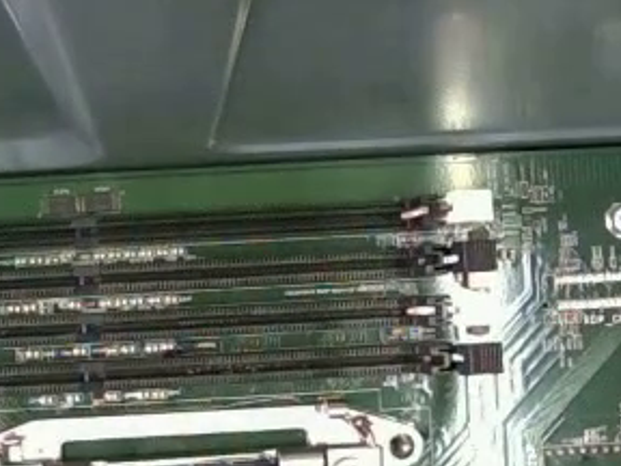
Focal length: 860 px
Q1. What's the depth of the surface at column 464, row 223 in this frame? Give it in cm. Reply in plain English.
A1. Measured from the camera, the surface at column 464, row 223 is 17.9 cm away.

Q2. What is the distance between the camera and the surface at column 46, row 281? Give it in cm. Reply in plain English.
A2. The camera is separated from the surface at column 46, row 281 by 17.7 cm.

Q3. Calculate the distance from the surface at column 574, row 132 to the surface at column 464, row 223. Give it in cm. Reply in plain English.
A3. The real-world distance between the surface at column 574, row 132 and the surface at column 464, row 223 is approximately 2.9 cm.

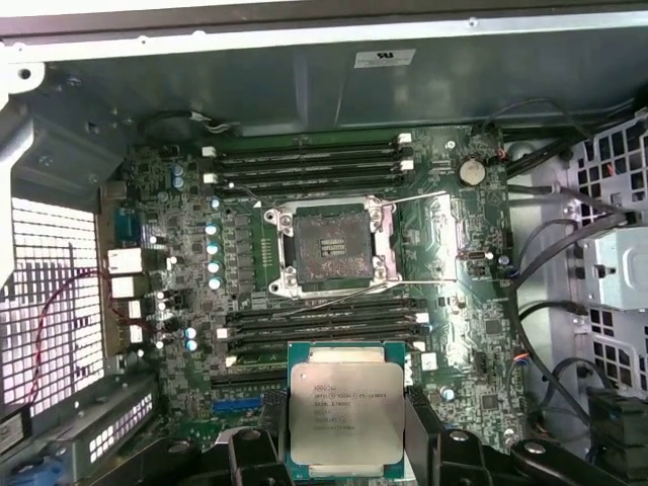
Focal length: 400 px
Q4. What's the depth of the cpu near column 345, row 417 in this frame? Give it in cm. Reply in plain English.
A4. Measured from the camera, the cpu near column 345, row 417 is 15.0 cm away.

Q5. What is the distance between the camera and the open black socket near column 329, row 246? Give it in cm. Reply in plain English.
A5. The camera is separated from the open black socket near column 329, row 246 by 31.1 cm.

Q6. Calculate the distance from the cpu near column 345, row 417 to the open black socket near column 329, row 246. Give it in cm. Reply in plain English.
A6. The real-world distance between the cpu near column 345, row 417 and the open black socket near column 329, row 246 is approximately 17.4 cm.

